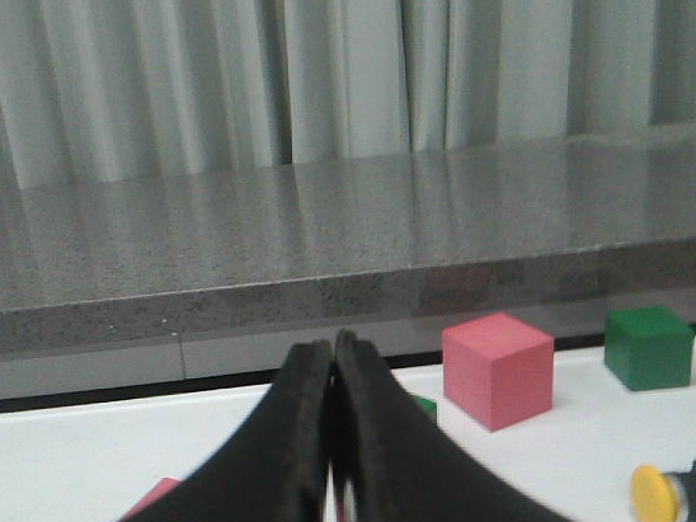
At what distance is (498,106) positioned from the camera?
1212mm

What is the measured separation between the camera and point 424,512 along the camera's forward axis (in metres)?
0.07

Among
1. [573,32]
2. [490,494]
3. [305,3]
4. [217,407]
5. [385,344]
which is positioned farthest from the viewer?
[573,32]

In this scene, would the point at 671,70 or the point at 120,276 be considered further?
the point at 671,70

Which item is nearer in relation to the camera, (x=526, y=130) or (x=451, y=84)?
(x=451, y=84)

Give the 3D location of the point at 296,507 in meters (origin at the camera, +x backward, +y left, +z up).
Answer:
(-0.068, 0.006, -0.026)

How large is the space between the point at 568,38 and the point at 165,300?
3.052 ft

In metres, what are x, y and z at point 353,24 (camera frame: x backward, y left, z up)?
(-1.088, -0.010, 0.416)

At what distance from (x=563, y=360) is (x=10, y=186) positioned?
100.7 cm

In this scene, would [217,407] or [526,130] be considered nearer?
[217,407]

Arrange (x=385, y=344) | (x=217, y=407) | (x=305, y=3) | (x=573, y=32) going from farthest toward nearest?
(x=573, y=32)
(x=305, y=3)
(x=385, y=344)
(x=217, y=407)

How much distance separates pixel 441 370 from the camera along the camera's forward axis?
573mm

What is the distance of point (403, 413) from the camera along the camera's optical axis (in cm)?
9.1

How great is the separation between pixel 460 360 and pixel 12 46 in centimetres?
94.9

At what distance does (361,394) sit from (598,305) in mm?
526

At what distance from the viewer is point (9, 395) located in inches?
21.78

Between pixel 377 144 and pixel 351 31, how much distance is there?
20.6cm

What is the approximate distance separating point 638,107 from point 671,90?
7.9 cm

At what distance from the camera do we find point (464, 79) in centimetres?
113.6

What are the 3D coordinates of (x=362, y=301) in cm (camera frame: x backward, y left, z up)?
(-55.1, -1.3, -3.6)

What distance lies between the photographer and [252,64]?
3.573 feet

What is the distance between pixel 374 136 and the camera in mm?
1157

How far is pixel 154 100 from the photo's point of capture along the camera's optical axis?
1112mm
